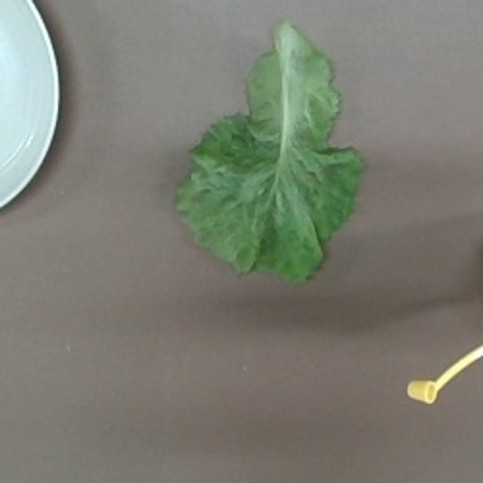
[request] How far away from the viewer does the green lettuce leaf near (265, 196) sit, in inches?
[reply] 20.1 in
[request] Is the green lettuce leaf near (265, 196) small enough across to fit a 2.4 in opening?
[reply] nope
